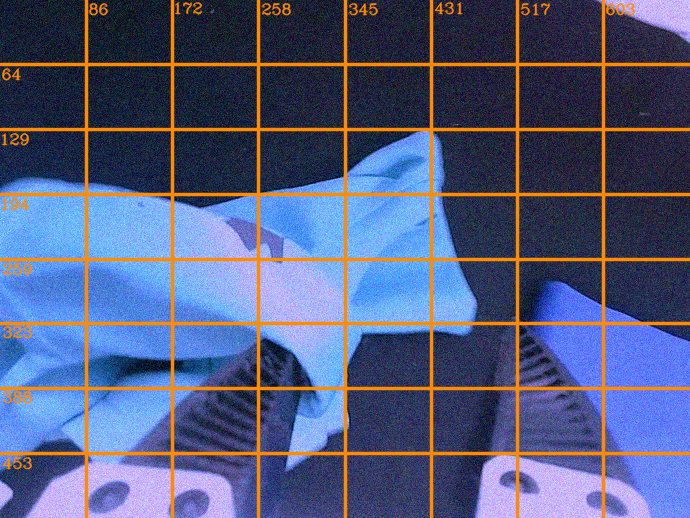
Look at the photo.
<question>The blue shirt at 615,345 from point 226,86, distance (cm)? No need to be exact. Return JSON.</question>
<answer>{"answer_cm": 25}</answer>
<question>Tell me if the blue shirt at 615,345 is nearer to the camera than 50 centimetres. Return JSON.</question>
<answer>{"answer": true}</answer>
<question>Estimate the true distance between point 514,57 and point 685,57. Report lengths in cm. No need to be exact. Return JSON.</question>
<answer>{"answer_cm": 11}</answer>
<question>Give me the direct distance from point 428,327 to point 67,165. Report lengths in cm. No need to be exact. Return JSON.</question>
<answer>{"answer_cm": 21}</answer>
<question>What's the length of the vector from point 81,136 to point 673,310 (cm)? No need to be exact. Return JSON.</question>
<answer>{"answer_cm": 34}</answer>
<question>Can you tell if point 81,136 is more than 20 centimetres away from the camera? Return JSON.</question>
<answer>{"answer": true}</answer>
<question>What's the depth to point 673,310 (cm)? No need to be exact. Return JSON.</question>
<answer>{"answer_cm": 28}</answer>
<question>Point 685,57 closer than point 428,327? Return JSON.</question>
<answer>{"answer": false}</answer>
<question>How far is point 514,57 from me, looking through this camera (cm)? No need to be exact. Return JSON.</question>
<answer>{"answer_cm": 29}</answer>
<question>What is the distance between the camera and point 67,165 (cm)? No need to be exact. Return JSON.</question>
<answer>{"answer_cm": 26}</answer>
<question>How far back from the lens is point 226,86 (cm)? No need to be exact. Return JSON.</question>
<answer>{"answer_cm": 27}</answer>
